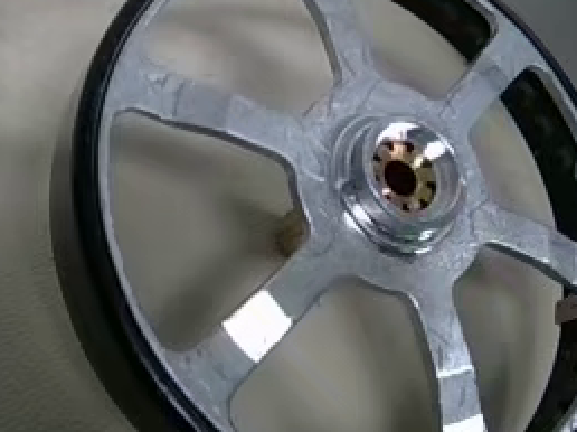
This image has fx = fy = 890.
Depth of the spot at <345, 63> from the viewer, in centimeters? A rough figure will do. About 13 cm.
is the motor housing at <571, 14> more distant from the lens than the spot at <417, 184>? Yep.
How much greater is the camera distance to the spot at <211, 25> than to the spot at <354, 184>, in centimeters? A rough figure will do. About 4 cm.
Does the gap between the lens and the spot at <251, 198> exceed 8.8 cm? Yep.
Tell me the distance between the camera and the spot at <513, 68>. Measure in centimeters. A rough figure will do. About 14 cm.
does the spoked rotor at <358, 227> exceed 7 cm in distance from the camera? Yep.
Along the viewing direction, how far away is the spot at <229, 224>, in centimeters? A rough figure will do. About 14 cm.
